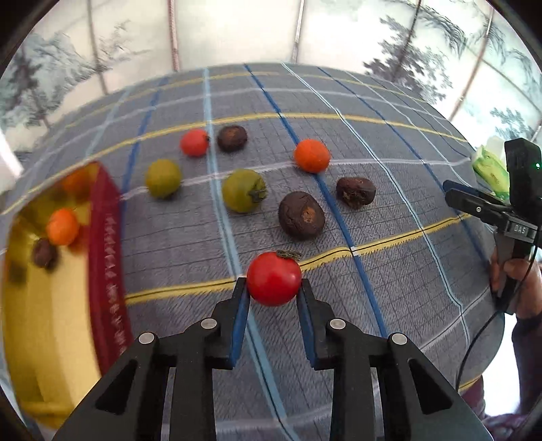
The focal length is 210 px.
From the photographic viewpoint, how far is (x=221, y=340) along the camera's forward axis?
0.234ft

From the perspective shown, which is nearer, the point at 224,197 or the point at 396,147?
the point at 224,197

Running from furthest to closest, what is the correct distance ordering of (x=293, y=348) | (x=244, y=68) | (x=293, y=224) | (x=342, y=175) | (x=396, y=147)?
(x=244, y=68), (x=396, y=147), (x=342, y=175), (x=293, y=224), (x=293, y=348)

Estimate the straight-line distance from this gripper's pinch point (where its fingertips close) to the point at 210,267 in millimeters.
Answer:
53

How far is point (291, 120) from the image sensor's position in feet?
0.879

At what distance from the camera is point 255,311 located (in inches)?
5.55

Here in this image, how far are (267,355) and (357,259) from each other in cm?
10.7

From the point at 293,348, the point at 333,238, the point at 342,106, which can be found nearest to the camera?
the point at 293,348

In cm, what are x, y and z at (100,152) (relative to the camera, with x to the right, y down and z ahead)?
(-26.0, -11.6, 21.9)

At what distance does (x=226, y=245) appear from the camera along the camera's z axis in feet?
0.541

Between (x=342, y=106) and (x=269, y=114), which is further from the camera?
(x=342, y=106)

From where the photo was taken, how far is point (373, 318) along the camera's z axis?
14.1cm

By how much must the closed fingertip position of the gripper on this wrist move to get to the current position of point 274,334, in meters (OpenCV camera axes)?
(0.002, 0.038, 0.001)

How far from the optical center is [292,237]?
17.3 cm

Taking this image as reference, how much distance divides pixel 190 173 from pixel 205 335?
17.6cm

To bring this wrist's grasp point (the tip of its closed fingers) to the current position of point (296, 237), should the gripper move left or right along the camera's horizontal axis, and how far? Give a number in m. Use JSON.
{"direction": "right", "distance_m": 0.021}

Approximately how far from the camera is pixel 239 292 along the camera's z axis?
0.103 metres

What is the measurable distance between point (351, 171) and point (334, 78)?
0.376 metres

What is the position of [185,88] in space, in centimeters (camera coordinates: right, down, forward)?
(-17.5, -28.6, 32.6)

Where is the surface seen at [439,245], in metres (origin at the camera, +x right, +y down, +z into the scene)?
(0.194, 0.018, 0.183)

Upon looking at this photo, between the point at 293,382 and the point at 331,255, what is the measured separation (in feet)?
0.342

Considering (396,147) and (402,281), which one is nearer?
(402,281)

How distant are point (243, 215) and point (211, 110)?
20.6 centimetres

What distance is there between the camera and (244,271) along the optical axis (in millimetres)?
155

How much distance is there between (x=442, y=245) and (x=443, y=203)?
0.257 ft

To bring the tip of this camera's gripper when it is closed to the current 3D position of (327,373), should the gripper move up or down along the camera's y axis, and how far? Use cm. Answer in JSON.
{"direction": "down", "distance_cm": 6.3}

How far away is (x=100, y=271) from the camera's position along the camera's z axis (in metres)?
0.106
